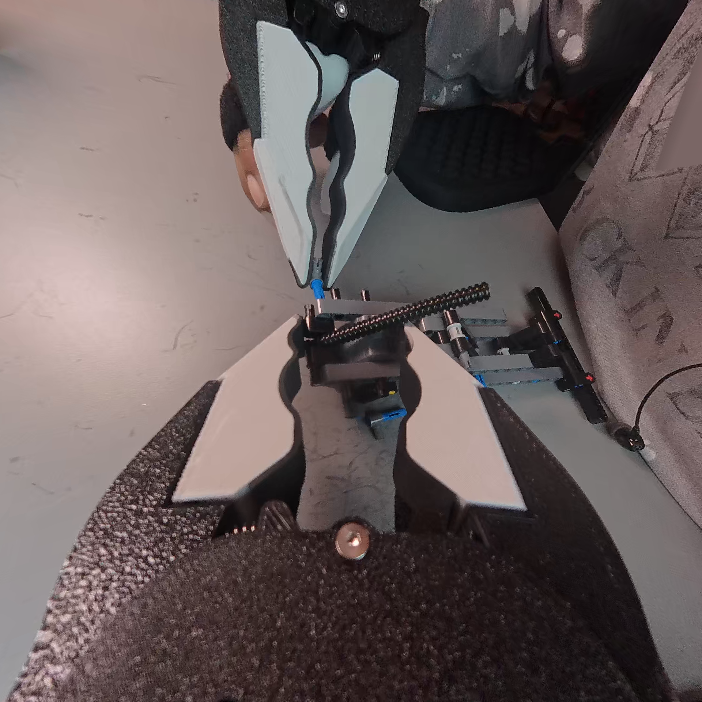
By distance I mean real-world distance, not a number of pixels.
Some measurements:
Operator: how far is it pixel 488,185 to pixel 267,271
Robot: That's roughly 210 millimetres.
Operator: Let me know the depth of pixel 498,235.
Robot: Roughly 264 millimetres.
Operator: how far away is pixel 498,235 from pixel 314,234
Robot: It comes to 201 millimetres.
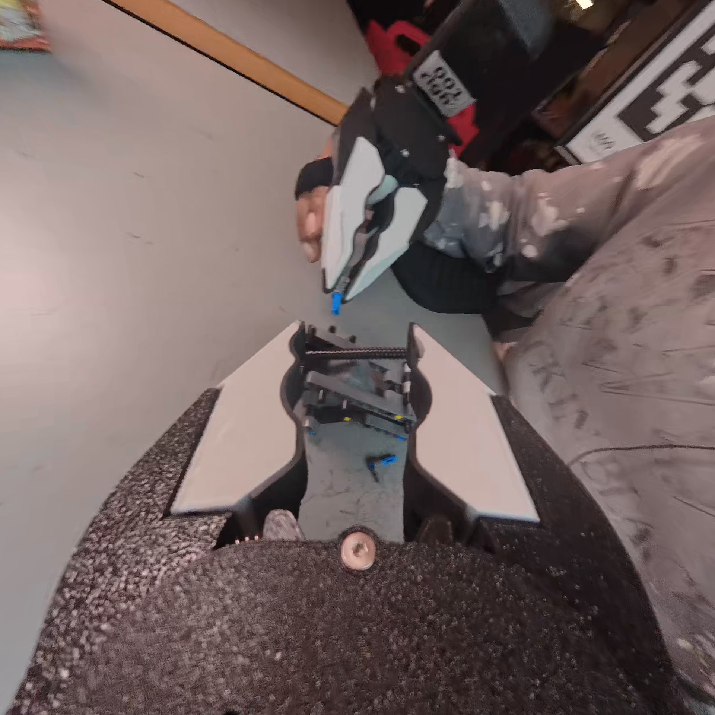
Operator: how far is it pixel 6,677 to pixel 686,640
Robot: That's roughly 376 millimetres.
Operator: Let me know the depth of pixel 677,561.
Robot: Roughly 212 millimetres.
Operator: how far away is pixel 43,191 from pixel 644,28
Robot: It comes to 4925 millimetres.
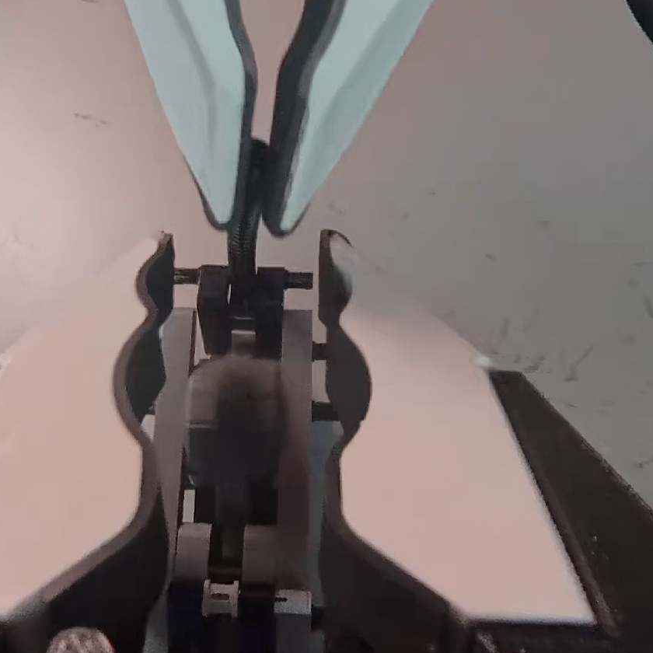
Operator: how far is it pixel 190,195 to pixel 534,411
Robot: That's roughly 186 millimetres.
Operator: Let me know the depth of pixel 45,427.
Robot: Roughly 81 millimetres.
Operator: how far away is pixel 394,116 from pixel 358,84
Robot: It comes to 176 millimetres.
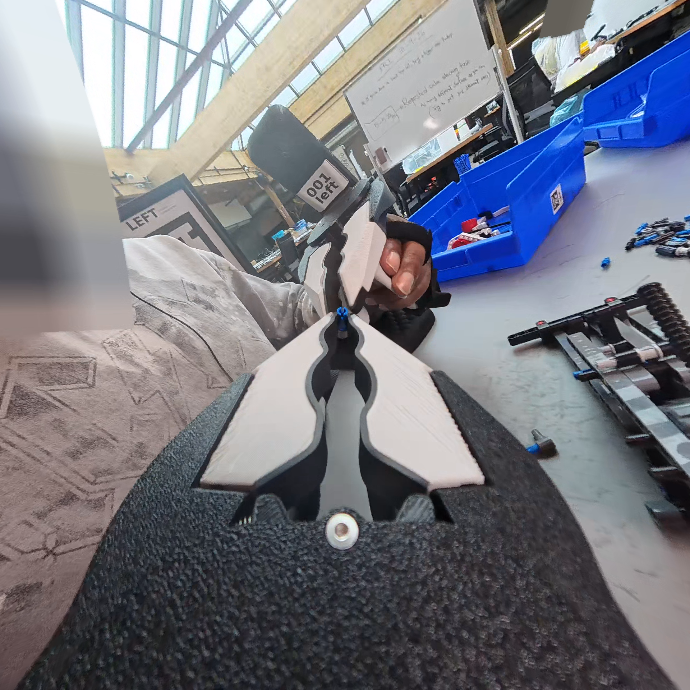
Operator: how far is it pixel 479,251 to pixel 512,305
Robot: That's roughly 105 millimetres.
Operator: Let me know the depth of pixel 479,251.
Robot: Roughly 386 millimetres.
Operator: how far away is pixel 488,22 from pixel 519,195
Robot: It comes to 7285 millimetres.
